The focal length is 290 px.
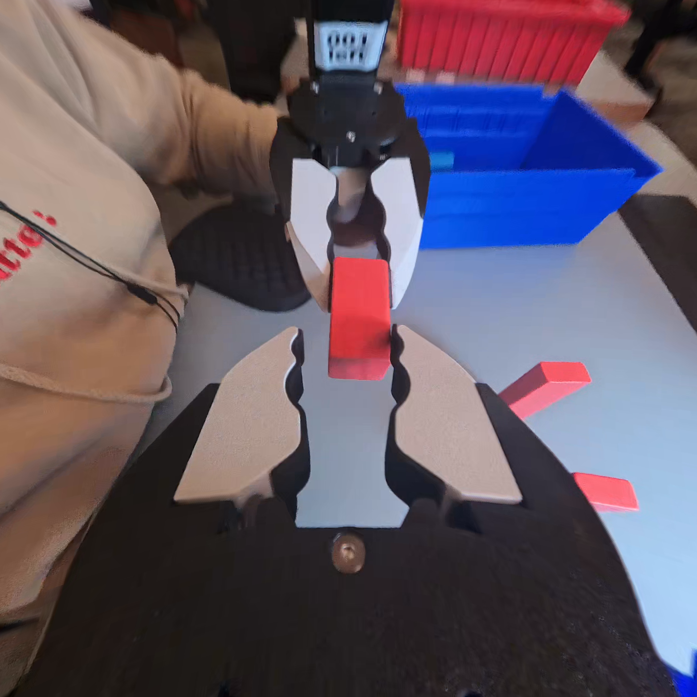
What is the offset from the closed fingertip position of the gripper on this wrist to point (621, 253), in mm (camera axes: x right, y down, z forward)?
(360, -117, 241)

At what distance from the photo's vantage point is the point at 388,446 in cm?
7.4

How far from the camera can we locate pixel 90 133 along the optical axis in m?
0.24

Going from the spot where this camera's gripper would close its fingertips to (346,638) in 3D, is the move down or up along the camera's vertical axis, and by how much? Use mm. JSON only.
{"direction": "down", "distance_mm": 49}

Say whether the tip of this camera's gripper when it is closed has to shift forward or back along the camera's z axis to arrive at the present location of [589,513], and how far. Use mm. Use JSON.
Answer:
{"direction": "back", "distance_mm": 85}

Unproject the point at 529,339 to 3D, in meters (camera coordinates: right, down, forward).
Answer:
(0.191, -0.010, 0.308)

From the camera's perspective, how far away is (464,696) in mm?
37

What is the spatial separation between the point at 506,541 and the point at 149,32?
12.193 feet

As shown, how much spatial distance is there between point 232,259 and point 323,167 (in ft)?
0.60

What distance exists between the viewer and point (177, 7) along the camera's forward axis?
2.97m

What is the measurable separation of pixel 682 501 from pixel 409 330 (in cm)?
29.8

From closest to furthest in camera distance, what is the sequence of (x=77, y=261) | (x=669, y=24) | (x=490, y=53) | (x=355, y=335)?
1. (x=355, y=335)
2. (x=77, y=261)
3. (x=490, y=53)
4. (x=669, y=24)

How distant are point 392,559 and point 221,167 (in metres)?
0.42

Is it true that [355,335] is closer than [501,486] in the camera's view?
No

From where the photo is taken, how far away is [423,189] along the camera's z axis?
0.18m

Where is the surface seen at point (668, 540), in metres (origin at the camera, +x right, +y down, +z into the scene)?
(0.241, 0.145, 0.221)

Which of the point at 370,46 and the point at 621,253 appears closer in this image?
the point at 370,46

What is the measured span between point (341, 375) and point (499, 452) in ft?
0.31

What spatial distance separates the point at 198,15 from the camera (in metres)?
3.13

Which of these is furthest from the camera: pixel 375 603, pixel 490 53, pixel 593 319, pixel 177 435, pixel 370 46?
pixel 490 53

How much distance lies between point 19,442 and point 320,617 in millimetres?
215

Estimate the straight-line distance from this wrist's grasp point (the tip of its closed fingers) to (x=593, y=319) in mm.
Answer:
329

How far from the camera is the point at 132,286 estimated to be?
0.740ft

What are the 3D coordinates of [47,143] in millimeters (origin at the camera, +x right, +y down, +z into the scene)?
(-219, -149, 212)

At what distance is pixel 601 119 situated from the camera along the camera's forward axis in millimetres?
356

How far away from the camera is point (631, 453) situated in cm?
25.2

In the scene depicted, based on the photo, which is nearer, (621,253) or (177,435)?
(177,435)
